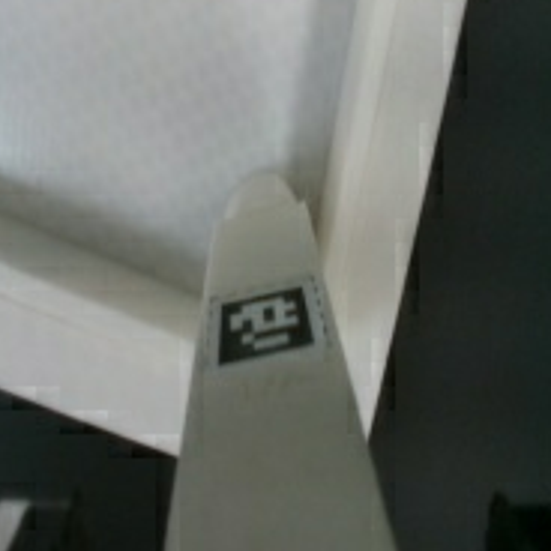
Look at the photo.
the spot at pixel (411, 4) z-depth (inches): 6
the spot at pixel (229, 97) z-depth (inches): 7
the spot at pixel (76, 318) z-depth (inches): 6
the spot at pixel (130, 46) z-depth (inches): 7
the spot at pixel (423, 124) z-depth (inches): 6
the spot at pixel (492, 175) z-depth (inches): 7
